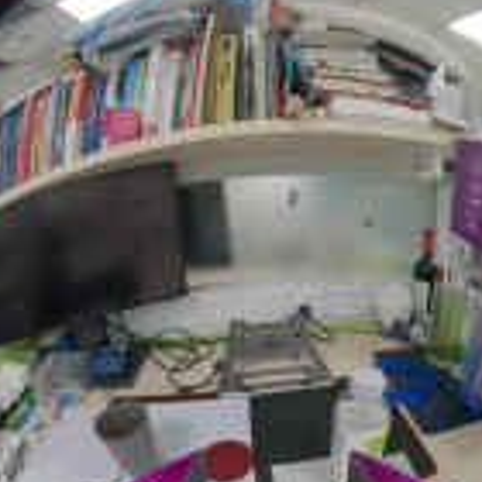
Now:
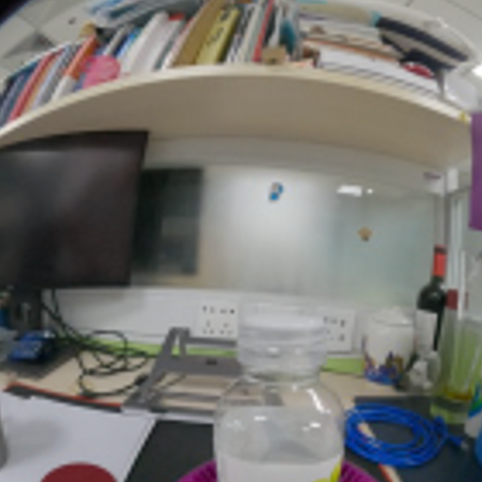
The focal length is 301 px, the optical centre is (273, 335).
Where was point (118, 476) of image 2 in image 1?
[246, 442]
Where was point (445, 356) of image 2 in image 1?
[436, 318]
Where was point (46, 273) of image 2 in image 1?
[112, 303]
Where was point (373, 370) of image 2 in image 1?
[384, 331]
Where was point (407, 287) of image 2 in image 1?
[404, 255]
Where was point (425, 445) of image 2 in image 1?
[424, 387]
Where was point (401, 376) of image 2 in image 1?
[404, 332]
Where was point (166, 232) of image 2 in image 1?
[206, 242]
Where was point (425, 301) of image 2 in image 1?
[419, 272]
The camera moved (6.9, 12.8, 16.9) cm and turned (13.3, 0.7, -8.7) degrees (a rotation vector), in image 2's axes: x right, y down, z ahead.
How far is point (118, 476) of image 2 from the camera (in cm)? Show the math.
In image 1: (246, 442)
Lens distortion: too large to triangulate
Depth by eye ~ 24.1 cm
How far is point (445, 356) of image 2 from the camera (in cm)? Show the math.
In image 1: (436, 318)
Lens distortion: too large to triangulate
Depth by eye ~ 44.0 cm
